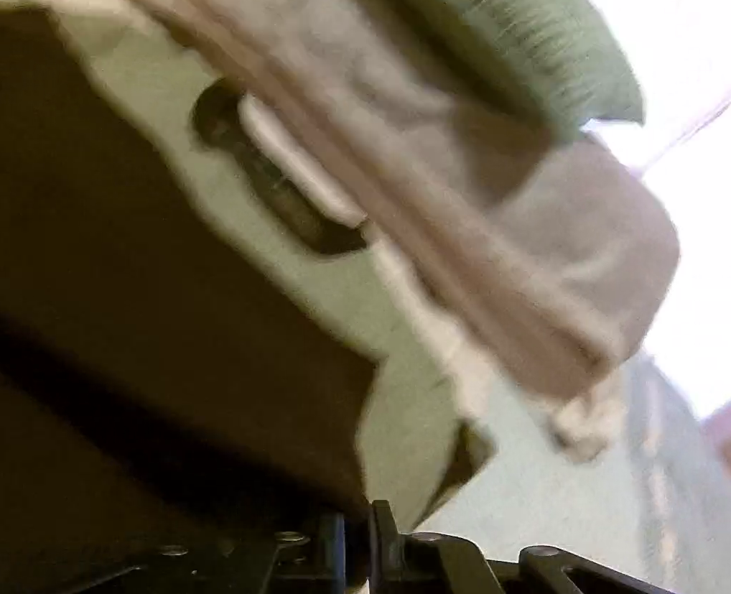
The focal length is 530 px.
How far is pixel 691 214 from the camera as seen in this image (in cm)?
122.5

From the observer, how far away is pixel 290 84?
385 mm

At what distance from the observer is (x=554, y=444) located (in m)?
0.40

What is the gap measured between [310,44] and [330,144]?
89 millimetres

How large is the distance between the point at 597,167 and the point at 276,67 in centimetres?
26.9

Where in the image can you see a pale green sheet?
[607, 498]

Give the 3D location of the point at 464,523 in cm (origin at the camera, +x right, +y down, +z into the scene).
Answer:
(5.0, 11.3, 24.8)

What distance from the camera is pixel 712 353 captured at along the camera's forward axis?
49.36 inches

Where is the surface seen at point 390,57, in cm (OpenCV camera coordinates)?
(2.0, -19.5, 40.2)

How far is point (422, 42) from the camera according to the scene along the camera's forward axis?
40.6cm

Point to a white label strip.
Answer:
(298,168)

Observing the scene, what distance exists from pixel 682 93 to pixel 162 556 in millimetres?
1524

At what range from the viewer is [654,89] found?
120.2 cm

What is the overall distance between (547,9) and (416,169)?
0.591 feet

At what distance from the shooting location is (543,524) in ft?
1.00

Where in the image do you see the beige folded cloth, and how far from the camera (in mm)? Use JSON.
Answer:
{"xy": [427, 161], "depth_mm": 390}

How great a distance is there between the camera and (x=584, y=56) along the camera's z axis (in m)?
0.38
